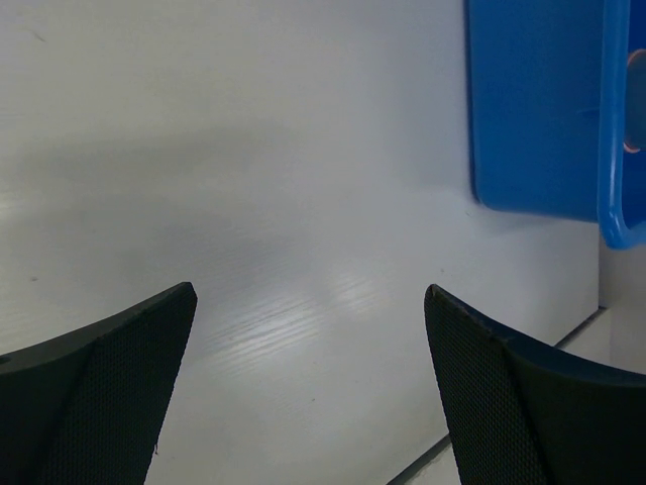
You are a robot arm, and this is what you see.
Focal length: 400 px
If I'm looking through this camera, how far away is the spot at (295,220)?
Somewhere near 0.305 meters.
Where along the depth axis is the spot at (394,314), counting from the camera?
Depth: 0.381 meters.
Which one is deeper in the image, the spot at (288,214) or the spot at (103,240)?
The farther one is the spot at (288,214).
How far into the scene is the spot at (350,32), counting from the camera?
Close to 0.320 meters.
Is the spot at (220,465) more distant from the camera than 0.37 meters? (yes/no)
no
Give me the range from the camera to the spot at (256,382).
Close to 0.298 meters.
